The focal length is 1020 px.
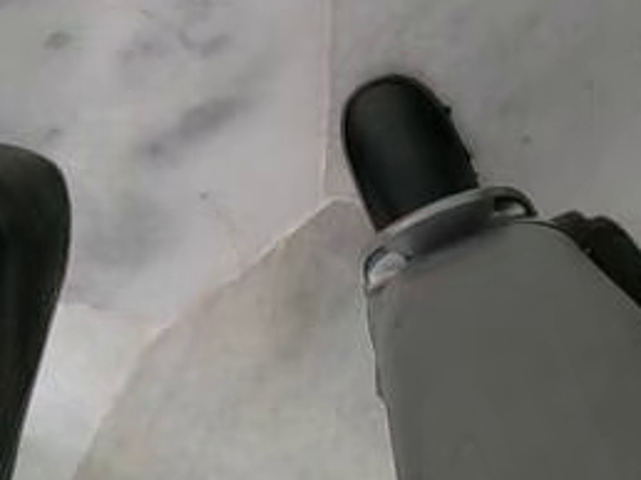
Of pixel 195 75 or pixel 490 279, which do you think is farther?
pixel 195 75

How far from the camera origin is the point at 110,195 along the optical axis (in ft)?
2.144

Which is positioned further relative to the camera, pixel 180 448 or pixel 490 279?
pixel 180 448

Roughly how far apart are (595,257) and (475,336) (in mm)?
64

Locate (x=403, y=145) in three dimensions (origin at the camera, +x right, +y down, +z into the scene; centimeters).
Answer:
(4.9, -5.6, 58.9)

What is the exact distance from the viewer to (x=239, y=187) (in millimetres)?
646

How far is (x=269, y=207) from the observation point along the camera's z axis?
0.647 m

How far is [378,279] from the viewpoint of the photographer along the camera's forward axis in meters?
0.347

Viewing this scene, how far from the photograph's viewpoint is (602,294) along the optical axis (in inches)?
9.22

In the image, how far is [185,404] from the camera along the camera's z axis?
0.682 m

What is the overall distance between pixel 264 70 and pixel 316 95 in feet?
0.119

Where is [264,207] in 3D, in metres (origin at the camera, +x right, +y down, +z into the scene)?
(-0.035, -0.022, 0.647)

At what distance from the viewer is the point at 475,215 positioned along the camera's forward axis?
334mm

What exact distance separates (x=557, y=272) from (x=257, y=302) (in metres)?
0.414

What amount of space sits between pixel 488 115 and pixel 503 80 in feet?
0.077

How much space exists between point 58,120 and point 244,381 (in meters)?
0.208

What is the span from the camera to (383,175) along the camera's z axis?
1.943ft

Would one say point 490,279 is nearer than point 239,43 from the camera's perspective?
Yes

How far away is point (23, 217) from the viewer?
8.9 cm

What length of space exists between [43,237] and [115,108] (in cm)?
56.3

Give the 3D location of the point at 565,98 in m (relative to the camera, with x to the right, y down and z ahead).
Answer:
(0.152, -0.088, 0.619)
